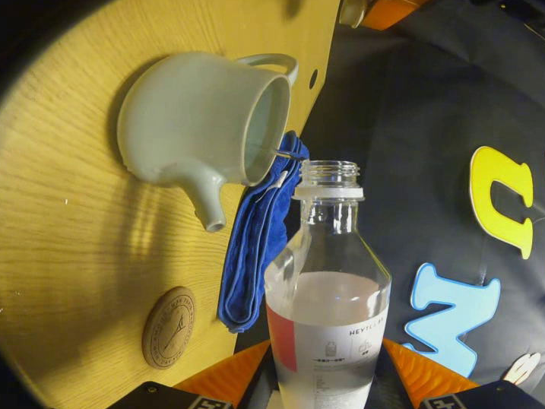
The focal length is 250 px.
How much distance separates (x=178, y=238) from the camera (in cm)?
20.7

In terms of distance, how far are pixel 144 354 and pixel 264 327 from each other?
1.214 ft

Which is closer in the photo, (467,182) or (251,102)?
(251,102)

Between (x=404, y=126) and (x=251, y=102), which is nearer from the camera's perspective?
(x=251, y=102)

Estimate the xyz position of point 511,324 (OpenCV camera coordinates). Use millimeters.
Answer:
(676, 376, 363)

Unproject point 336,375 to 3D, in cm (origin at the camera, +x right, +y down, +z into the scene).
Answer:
(2.3, 8.2, 7.8)

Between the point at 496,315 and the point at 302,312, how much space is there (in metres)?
0.712

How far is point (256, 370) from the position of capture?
0.089m

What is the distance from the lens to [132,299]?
5.87 inches

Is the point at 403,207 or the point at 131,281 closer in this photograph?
the point at 131,281

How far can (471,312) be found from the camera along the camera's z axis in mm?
401

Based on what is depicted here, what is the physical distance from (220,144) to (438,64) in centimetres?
105.3

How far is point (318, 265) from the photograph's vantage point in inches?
3.54

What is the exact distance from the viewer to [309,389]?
82 millimetres

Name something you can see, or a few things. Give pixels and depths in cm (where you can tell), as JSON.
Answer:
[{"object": "coaster", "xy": [169, 327], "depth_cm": 18.4}, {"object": "blue cloth", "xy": [258, 260], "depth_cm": 31.1}, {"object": "teapot", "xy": [201, 134], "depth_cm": 10.7}, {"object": "desk", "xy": [57, 214]}, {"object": "water bottle", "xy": [327, 313]}]

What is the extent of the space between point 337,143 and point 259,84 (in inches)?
20.35

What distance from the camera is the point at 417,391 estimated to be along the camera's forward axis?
54mm

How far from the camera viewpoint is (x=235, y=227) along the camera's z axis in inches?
12.67
